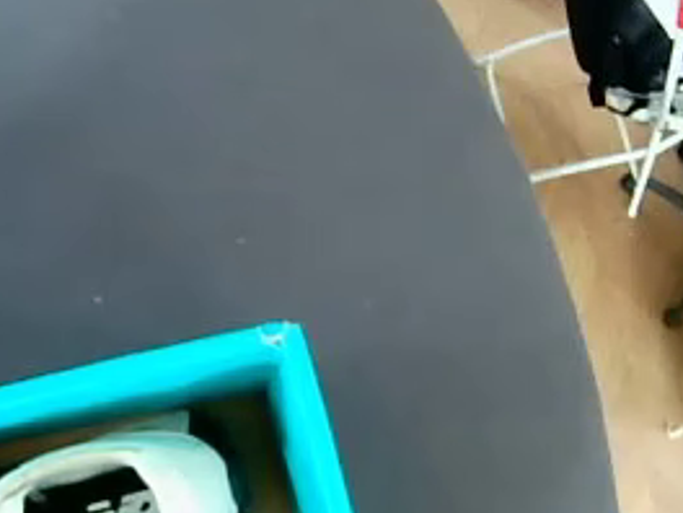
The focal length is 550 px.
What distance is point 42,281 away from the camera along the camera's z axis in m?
0.318

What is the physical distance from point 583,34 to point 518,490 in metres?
0.916

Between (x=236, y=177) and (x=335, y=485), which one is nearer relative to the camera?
(x=335, y=485)

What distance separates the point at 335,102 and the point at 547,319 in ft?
0.717

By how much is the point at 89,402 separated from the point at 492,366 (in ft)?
0.857

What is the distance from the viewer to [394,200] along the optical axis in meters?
0.383

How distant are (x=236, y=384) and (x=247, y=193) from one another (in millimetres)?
143

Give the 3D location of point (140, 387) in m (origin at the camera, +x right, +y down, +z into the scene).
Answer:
(-0.080, 0.052, 0.203)

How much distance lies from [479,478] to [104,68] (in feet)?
1.307

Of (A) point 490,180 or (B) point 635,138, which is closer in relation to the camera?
(A) point 490,180

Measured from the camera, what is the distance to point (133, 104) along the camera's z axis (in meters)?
0.370

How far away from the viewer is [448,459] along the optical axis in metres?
0.335

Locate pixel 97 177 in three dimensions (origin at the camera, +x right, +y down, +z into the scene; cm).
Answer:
(-16.4, -5.9, 34.7)

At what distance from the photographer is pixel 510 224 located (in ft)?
1.304

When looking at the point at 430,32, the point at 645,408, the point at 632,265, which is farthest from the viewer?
the point at 632,265

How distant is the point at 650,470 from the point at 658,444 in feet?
0.227

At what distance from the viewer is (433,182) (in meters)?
0.394

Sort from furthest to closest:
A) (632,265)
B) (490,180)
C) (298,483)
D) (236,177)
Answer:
1. (632,265)
2. (490,180)
3. (236,177)
4. (298,483)

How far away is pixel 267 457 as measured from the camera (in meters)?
0.308

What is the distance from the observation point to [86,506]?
0.242 m

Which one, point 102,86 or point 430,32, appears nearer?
point 102,86

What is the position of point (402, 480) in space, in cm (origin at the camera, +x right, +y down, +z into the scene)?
(4.3, 13.8, 32.4)

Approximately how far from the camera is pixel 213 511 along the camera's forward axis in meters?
0.207
